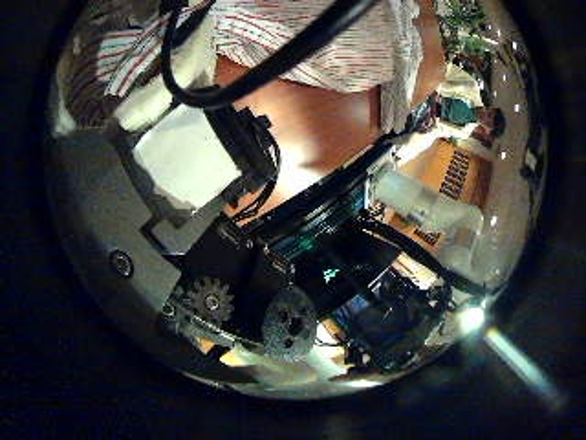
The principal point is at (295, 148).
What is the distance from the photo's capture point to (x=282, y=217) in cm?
26.3

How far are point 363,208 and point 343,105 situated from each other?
0.35 m

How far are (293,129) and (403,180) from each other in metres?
0.32

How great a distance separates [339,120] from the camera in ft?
0.46

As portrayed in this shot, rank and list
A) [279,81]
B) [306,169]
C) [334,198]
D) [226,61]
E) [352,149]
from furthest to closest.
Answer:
1. [334,198]
2. [352,149]
3. [306,169]
4. [279,81]
5. [226,61]

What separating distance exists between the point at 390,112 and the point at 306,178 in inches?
6.45

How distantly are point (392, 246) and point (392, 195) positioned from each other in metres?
0.15

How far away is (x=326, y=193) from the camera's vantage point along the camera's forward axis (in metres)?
0.28

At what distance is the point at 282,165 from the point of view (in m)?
0.13

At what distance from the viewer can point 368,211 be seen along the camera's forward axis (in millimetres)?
363

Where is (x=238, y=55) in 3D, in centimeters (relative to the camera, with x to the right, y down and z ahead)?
(-3.7, -6.1, 7.7)

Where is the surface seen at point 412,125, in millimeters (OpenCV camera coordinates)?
(608, -118, 571)

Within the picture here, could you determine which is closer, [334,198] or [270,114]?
[270,114]

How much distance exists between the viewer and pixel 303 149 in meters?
0.13

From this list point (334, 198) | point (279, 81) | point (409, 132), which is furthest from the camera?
point (409, 132)

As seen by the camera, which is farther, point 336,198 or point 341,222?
point 341,222

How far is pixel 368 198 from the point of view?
0.34 m

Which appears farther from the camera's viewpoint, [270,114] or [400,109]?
[400,109]

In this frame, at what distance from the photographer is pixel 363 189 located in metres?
0.32

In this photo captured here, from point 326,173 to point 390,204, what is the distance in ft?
0.85

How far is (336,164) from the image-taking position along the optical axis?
15.9cm

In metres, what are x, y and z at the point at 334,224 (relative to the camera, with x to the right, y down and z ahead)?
(0.098, 0.192, 0.316)

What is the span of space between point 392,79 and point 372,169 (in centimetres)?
20.9
